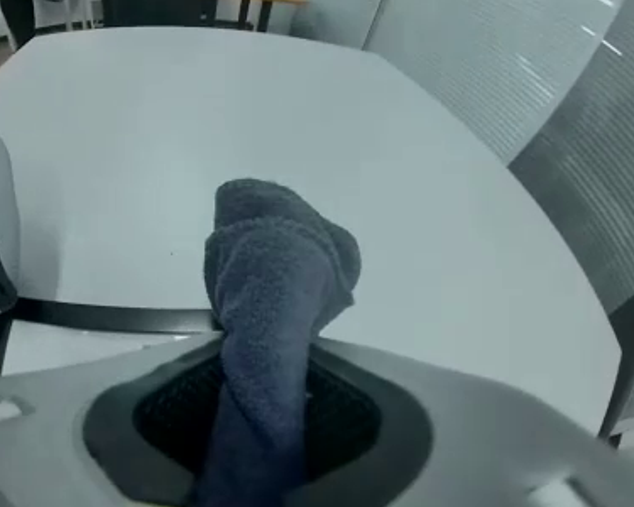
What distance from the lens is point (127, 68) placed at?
26.6cm

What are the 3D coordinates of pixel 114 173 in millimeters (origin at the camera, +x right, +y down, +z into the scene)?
(-185, -70, 180)

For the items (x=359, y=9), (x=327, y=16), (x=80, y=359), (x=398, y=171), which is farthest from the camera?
(x=327, y=16)

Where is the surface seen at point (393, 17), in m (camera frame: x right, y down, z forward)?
(0.502, -1.258, 1.082)

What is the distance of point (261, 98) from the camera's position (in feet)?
1.07

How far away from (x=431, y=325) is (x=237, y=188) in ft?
0.68

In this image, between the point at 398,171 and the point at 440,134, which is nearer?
the point at 398,171

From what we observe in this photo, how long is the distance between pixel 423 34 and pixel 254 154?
1.36m

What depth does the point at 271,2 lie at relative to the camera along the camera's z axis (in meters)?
1.25

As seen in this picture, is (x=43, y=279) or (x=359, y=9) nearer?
(x=43, y=279)

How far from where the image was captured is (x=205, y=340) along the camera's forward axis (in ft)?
0.32

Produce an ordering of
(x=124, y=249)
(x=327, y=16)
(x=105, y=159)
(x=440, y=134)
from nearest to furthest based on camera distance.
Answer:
(x=124, y=249)
(x=105, y=159)
(x=440, y=134)
(x=327, y=16)

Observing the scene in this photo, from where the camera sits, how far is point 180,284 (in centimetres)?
16.4

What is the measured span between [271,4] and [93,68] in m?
1.75

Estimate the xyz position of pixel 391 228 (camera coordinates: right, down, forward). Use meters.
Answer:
(0.078, -0.024, 0.274)

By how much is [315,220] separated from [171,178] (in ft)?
0.54

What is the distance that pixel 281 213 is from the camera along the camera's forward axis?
0.374 ft

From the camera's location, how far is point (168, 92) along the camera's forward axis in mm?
266

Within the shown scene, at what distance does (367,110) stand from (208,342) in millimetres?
455

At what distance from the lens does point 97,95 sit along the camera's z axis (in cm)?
21.6

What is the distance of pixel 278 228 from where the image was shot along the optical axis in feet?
0.35

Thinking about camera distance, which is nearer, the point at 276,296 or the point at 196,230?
the point at 276,296

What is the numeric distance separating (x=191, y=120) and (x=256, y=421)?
30.2 cm
